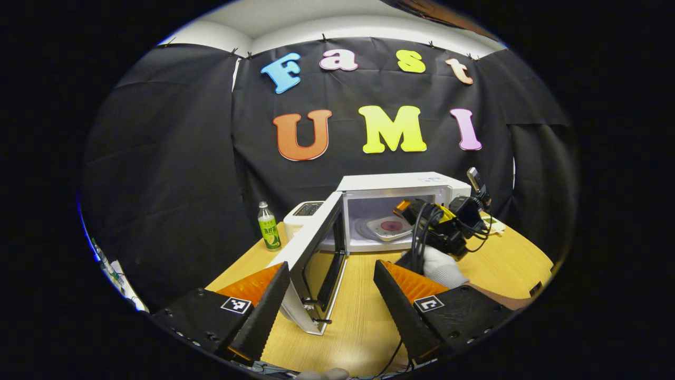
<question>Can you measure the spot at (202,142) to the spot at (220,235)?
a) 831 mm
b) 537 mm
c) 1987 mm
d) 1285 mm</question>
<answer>b)</answer>
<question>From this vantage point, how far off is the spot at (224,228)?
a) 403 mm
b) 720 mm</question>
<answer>b)</answer>
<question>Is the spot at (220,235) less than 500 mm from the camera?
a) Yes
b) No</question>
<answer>b)</answer>
